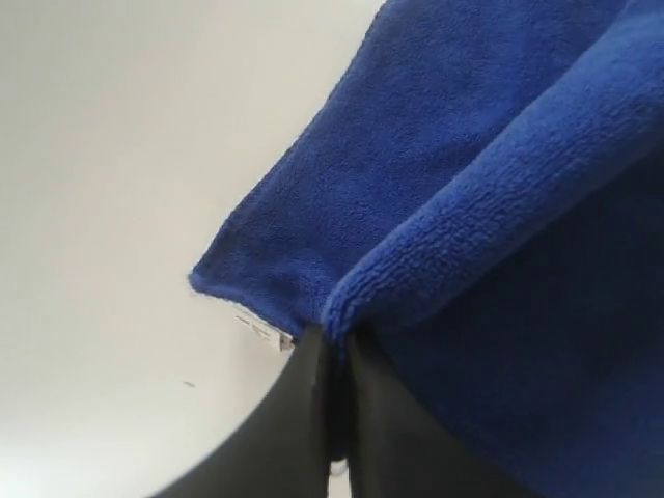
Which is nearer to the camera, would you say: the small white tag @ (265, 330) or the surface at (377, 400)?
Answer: the surface at (377, 400)
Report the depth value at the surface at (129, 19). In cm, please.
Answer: 34.0 cm
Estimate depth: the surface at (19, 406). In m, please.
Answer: 0.286 m
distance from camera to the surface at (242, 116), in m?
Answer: 0.280 m
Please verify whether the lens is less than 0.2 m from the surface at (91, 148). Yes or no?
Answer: no
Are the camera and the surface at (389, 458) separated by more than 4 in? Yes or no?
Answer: no
